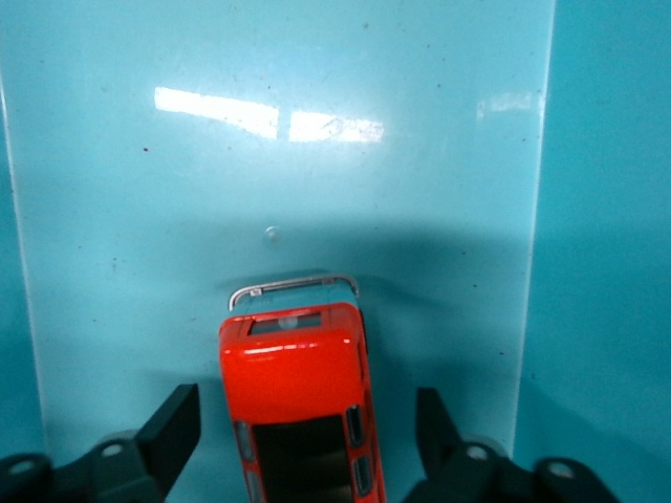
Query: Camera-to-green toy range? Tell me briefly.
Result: I don't see a green toy.
